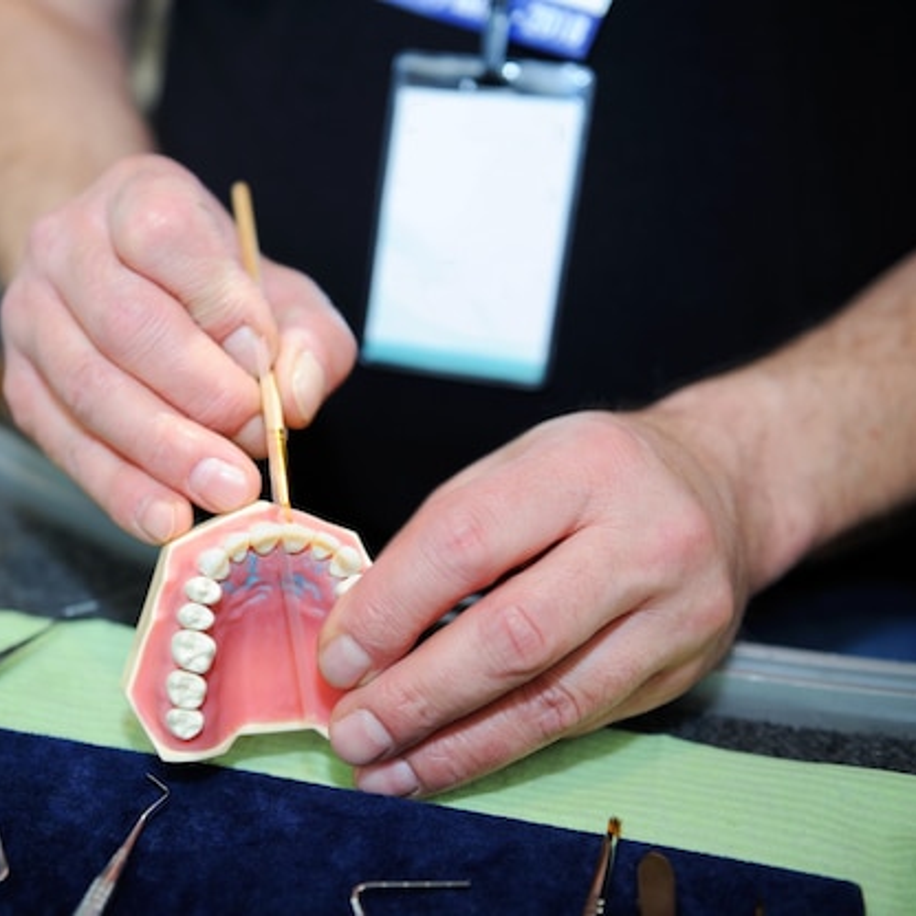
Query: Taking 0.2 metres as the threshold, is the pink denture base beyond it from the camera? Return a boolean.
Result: True
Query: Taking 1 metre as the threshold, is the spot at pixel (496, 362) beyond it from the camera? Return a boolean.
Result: False
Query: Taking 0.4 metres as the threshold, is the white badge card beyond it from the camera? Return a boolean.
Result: True
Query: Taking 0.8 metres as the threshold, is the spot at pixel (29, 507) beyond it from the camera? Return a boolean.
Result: False
